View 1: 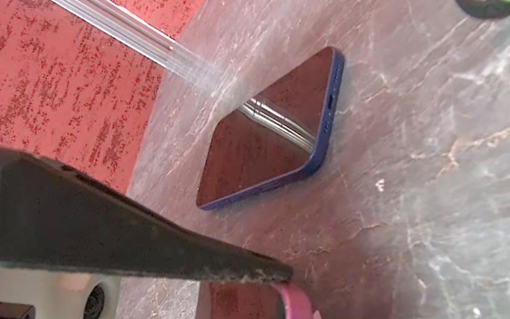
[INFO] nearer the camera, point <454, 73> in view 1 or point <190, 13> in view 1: Point <454, 73> in view 1
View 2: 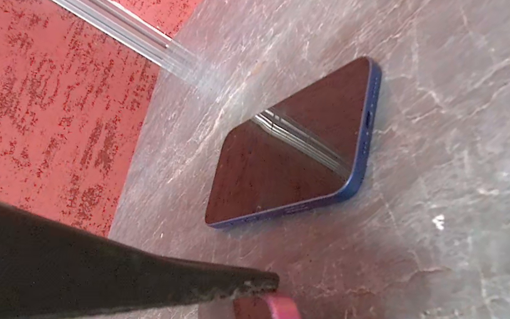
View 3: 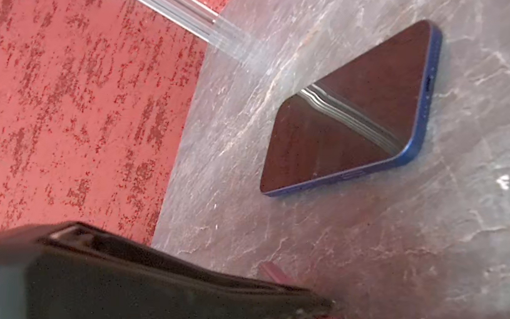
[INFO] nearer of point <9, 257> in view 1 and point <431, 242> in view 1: Point <9, 257> in view 1
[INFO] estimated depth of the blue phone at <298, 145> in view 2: 234 millimetres
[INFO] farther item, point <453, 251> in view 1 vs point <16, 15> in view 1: Point <16, 15> in view 1
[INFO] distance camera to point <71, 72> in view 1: 741 millimetres
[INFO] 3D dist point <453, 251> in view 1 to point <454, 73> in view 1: 67 millimetres
